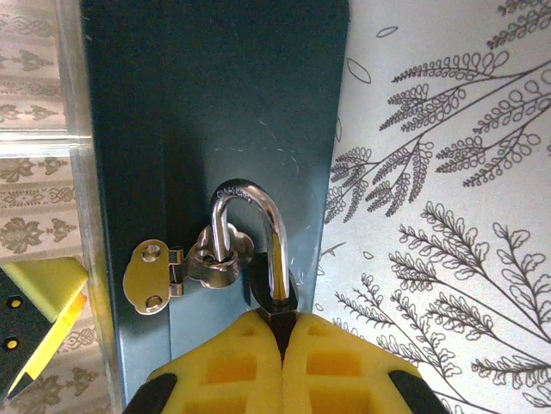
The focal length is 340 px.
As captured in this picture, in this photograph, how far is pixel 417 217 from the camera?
0.09 meters

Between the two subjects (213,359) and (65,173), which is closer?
(213,359)

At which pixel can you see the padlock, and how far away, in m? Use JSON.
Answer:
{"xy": [275, 293], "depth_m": 0.087}

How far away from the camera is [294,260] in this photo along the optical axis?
12.5cm

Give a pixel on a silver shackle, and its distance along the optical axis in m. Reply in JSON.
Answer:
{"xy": [248, 190], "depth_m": 0.081}

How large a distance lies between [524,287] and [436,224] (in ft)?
0.08

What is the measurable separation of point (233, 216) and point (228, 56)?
43 millimetres

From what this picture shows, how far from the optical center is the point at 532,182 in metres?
0.07

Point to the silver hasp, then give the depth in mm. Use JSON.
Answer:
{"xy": [185, 263], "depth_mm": 91}

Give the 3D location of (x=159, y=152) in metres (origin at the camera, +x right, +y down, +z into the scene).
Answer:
(-0.027, -0.013, 0.078)

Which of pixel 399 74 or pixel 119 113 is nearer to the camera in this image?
pixel 119 113

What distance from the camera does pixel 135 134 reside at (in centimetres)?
7.3

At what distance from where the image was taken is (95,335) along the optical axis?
0.63m

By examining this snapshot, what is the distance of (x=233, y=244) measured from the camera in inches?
3.96

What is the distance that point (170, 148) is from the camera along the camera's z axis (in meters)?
0.08

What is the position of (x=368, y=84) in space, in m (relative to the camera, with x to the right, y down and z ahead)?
(0.028, -0.038, 0.103)

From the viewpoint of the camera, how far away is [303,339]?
77 millimetres

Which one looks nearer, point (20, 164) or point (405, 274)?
point (405, 274)

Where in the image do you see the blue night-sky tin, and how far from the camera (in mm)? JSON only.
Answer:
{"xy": [215, 86], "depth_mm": 82}

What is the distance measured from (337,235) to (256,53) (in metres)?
0.07
